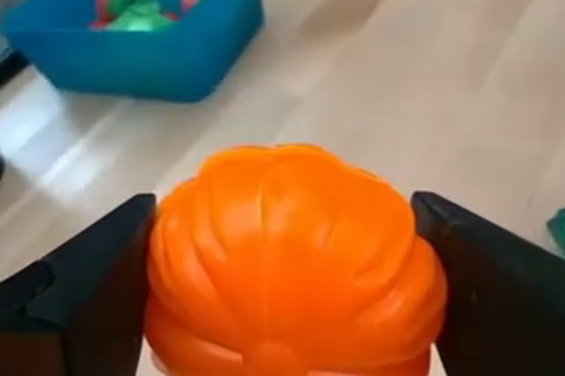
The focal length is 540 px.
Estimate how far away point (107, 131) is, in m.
0.387
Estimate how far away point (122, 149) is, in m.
0.366
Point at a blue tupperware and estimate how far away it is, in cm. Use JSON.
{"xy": [169, 64], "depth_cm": 35.1}
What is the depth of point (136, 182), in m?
0.337
